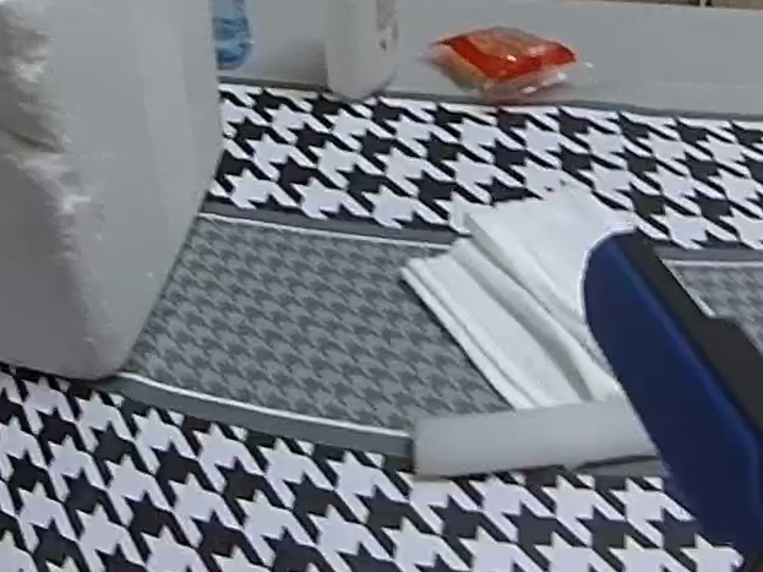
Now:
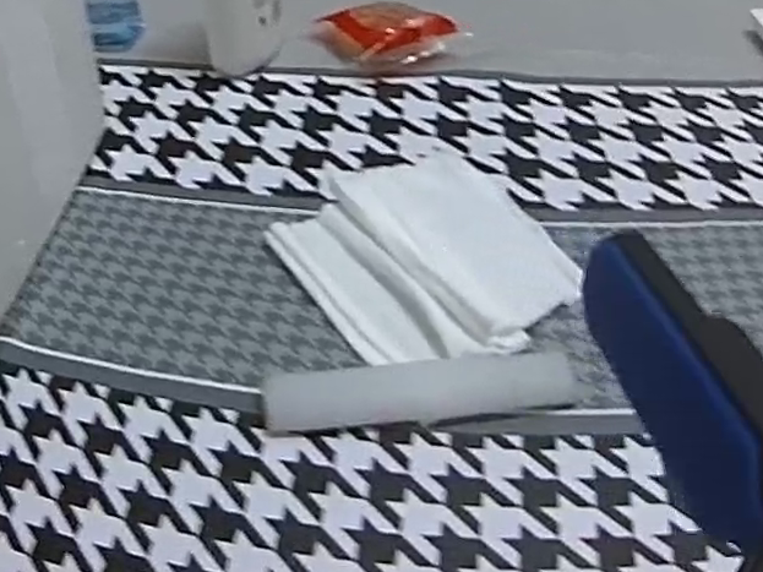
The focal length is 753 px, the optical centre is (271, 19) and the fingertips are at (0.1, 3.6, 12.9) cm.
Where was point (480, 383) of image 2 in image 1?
[624, 426]
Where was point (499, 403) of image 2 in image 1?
[640, 445]
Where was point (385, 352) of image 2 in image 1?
[529, 394]
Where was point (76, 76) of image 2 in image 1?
[202, 99]
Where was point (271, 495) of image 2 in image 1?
[420, 541]
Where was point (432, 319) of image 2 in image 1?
[575, 361]
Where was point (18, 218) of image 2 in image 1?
[148, 250]
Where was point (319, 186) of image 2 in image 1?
[449, 219]
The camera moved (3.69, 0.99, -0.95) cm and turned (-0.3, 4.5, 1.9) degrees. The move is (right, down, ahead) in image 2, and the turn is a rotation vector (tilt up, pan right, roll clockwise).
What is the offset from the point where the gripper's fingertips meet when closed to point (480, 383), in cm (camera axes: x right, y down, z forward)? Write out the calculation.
In image 1: (624, 426)
Lens distortion: too large to triangulate
Depth by eye ≈ 22.5 cm
Right of the camera ≈ 7.0 cm
Down from the camera ≈ 12.3 cm
From the fingertips = (right, down, depth) − fingertips = (7.0, 12.3, 22.5) − (0.1, 3.6, 12.9) = (6.9, 8.7, 9.6) cm
If I closed now, would that point be between the fingertips? no
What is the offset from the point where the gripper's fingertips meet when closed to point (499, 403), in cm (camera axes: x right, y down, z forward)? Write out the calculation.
In image 1: (640, 445)
Lens distortion: too large to triangulate
Depth by eye ≈ 22.0 cm
Right of the camera ≈ 7.6 cm
Down from the camera ≈ 12.8 cm
From the fingertips = (right, down, depth) − fingertips = (7.6, 12.8, 22.0) − (0.1, 3.6, 12.9) = (7.5, 9.2, 9.1) cm
If I closed now, would that point be between the fingertips? no
